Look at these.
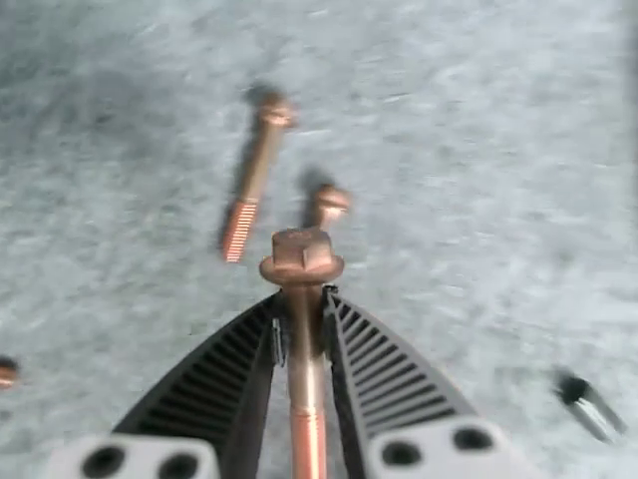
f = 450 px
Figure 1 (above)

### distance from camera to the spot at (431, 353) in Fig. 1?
The range from the camera to the spot at (431, 353) in Fig. 1 is 23.4 centimetres.

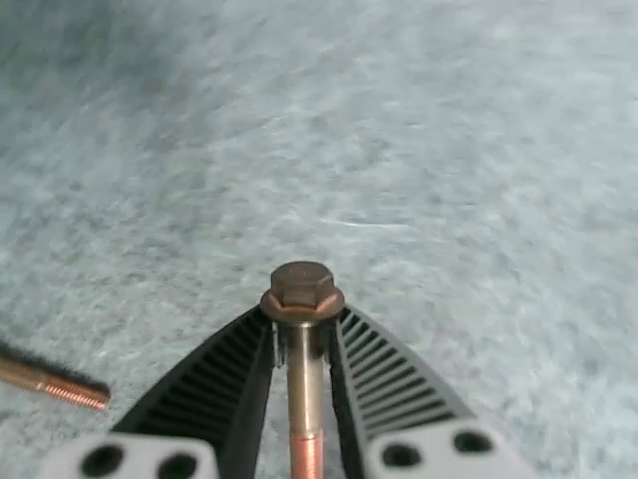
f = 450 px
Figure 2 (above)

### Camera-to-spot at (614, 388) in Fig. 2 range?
The spot at (614, 388) in Fig. 2 has a depth from the camera of 26.9 centimetres.

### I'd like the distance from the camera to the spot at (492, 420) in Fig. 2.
The spot at (492, 420) in Fig. 2 appears at a camera distance of 25.4 centimetres.

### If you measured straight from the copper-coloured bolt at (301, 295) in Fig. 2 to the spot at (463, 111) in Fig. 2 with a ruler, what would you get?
The spot at (463, 111) in Fig. 2 lies at a distance from the copper-coloured bolt at (301, 295) in Fig. 2 of about 16.5 centimetres.

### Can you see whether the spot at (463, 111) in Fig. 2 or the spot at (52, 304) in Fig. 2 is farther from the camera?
Between the spot at (463, 111) in Fig. 2 and the spot at (52, 304) in Fig. 2, the more distant from the lens is the spot at (463, 111) in Fig. 2.

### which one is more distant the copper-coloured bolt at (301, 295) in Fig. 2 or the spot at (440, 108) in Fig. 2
Checking the copper-coloured bolt at (301, 295) in Fig. 2 against the spot at (440, 108) in Fig. 2, the farther from the camera turns out to be the spot at (440, 108) in Fig. 2.

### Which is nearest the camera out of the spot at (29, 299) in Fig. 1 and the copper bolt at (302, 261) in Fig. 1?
Of the spot at (29, 299) in Fig. 1 and the copper bolt at (302, 261) in Fig. 1, the camera is closer to the copper bolt at (302, 261) in Fig. 1.

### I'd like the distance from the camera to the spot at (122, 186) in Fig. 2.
The range from the camera to the spot at (122, 186) in Fig. 2 is 20.7 centimetres.

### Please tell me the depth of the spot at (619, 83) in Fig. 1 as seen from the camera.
The range from the camera to the spot at (619, 83) in Fig. 1 is 24.9 centimetres.

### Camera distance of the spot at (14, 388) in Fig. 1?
The camera is separated from the spot at (14, 388) in Fig. 1 by 19.1 centimetres.

